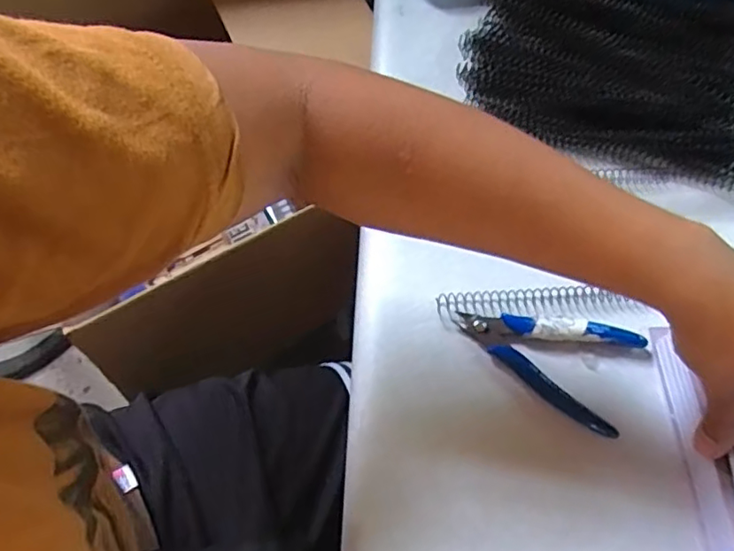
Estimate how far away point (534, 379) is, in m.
0.36
